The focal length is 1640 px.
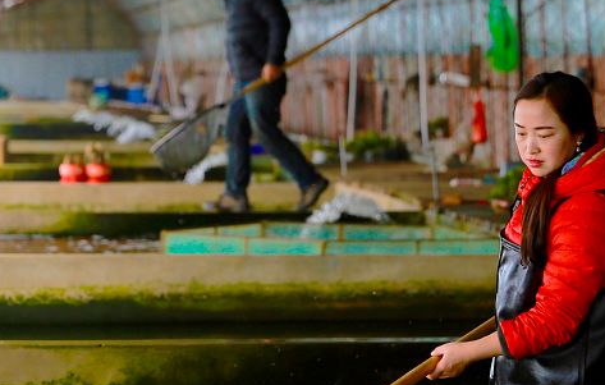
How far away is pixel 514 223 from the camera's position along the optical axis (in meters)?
3.81

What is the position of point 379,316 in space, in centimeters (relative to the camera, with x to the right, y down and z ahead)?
(39, 63, 823)

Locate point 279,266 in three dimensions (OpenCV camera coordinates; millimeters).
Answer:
(-115, 372, 8208)

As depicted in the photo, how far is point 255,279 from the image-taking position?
819 cm

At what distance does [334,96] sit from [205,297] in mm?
16236

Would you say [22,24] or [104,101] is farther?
[22,24]

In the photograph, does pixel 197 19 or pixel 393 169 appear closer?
pixel 393 169

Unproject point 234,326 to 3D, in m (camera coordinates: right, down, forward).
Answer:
(-0.34, 0.68, 8.26)

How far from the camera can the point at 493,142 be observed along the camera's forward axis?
16.2 meters

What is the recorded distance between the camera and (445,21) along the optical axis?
723 inches

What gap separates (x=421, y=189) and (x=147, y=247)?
2445mm

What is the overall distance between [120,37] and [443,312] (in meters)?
42.1

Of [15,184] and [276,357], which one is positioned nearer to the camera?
[276,357]

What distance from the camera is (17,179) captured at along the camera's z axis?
53.6 feet

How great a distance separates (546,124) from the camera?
3600 millimetres

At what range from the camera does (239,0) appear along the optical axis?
10.6m

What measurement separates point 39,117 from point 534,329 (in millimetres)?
26202

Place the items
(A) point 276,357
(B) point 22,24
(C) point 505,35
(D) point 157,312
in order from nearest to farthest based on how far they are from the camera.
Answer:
(A) point 276,357
(D) point 157,312
(C) point 505,35
(B) point 22,24

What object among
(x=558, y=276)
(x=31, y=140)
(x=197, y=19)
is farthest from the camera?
(x=197, y=19)

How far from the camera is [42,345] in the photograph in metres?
6.22

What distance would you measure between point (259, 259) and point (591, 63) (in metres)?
6.15

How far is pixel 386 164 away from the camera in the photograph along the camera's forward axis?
1683cm

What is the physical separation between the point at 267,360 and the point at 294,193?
6.38 m
